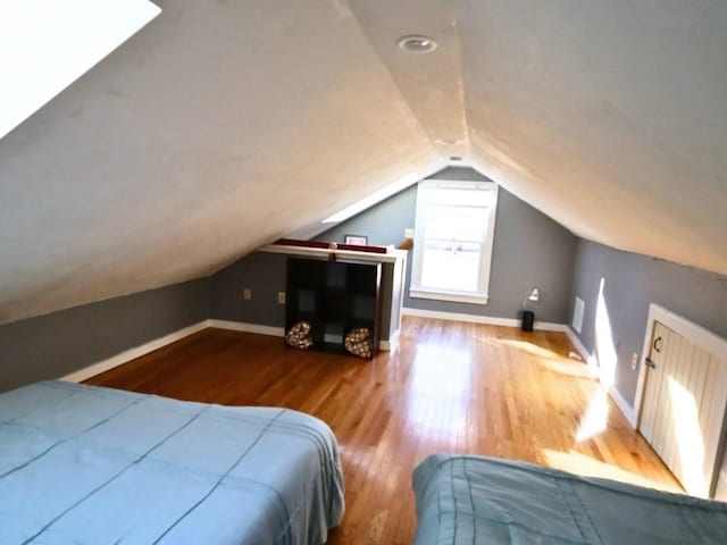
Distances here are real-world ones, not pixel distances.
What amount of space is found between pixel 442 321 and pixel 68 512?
4873 mm

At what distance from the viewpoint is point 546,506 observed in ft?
4.30

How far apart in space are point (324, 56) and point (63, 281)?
2097 millimetres

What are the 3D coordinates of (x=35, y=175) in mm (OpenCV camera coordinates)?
(-1101, -326, 1438)

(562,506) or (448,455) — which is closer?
(562,506)

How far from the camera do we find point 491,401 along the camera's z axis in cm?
340

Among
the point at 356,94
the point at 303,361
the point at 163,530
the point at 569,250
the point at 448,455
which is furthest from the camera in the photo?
the point at 569,250

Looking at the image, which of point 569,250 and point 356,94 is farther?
point 569,250

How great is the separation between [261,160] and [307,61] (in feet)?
2.68

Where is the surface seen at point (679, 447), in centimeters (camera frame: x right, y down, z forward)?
(185, 103, 251)

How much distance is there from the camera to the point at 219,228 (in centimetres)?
314

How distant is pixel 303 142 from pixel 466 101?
0.88 metres

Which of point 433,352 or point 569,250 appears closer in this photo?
point 433,352

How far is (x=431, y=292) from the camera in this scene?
592 centimetres

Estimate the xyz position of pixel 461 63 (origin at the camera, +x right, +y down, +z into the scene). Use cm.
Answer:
(39, -82, 168)

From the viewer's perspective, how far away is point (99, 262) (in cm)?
256

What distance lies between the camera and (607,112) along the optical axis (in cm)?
118

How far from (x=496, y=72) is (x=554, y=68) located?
39 centimetres

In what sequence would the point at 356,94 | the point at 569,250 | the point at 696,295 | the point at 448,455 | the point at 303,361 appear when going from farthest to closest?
1. the point at 569,250
2. the point at 303,361
3. the point at 696,295
4. the point at 356,94
5. the point at 448,455

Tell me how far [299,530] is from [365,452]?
3.68ft

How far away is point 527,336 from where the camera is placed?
5277mm

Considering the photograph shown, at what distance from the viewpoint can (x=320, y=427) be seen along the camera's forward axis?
190 cm

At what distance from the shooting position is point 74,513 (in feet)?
4.17
